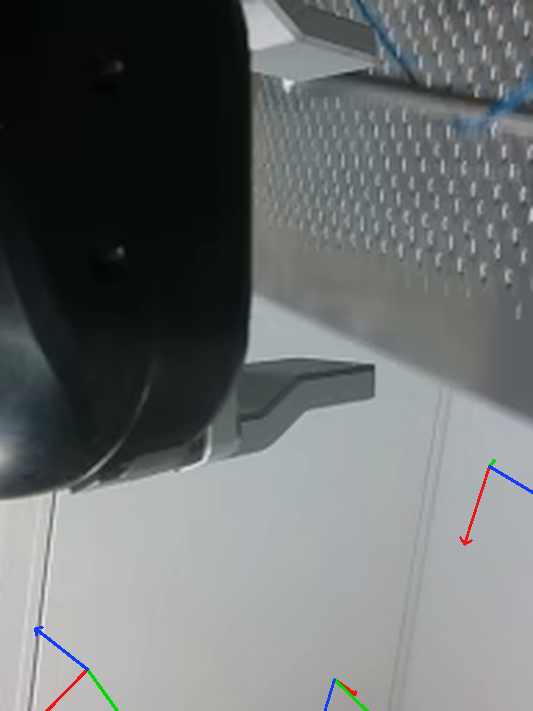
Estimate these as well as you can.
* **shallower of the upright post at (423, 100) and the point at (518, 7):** the upright post at (423, 100)
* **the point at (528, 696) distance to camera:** 136 cm
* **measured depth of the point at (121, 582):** 136 cm
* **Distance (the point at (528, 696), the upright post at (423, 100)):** 127 cm
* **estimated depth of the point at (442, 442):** 157 cm
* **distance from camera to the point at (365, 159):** 54 cm
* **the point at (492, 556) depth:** 144 cm
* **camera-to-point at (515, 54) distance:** 41 cm
